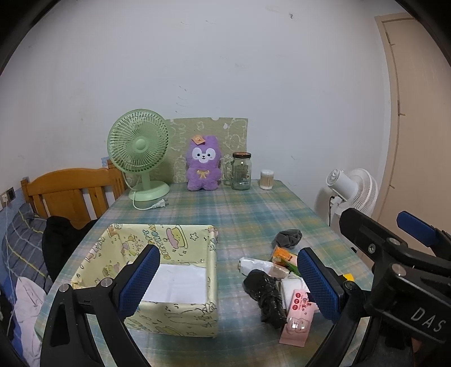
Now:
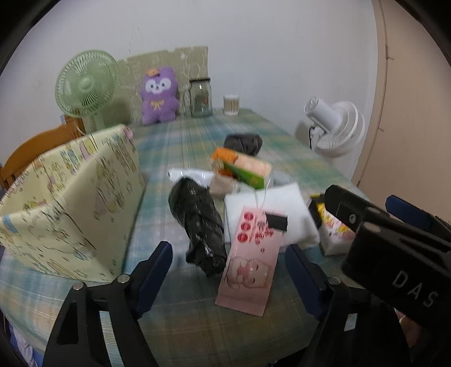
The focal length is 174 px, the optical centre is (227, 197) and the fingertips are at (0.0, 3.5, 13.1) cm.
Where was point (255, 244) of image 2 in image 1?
[302, 310]
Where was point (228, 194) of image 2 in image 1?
[283, 279]
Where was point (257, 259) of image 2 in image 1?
[302, 318]
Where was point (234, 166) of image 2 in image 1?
[289, 262]
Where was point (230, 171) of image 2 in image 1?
[284, 264]
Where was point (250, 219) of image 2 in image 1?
[299, 296]
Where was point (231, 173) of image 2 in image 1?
[284, 265]
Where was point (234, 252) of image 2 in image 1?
[290, 315]
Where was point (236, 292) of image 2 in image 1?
[290, 335]
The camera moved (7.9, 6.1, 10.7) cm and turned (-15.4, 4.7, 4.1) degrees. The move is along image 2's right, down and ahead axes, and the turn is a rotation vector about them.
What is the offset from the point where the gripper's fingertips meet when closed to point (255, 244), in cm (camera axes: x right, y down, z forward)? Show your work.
Same point in image 1: (302, 310)
Lens distortion: too large to triangulate
Depth ≈ 13.8 cm
Right of the camera = (x - centre x) × depth / focal length = (255 - 227) × 13.8 / 174 = 2.2 cm
Down from the camera = (y - centre y) × depth / focal length = (244 - 197) × 13.8 / 174 = 3.7 cm
Offset = (right, down, depth) - fingertips = (2.2, 3.7, 13.8) - (0.0, 3.5, 13.1) = (2.2, 0.2, 0.7) cm
Is that point where the fingertips would close? maybe
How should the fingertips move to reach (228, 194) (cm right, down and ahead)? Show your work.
Same point in image 1: (283, 279)
Lens distortion: too large to triangulate
Depth ≈ 18.4 cm
Right of the camera = (x - centre x) × depth / focal length = (228 - 227) × 18.4 / 174 = 0.1 cm
Down from the camera = (y - centre y) × depth / focal length = (194 - 197) × 18.4 / 174 = -0.3 cm
Offset = (right, down, depth) - fingertips = (0.1, -0.3, 18.4) - (0.0, 3.5, 13.1) = (0.1, -3.8, 5.3) cm
Is that point where the fingertips would close? no
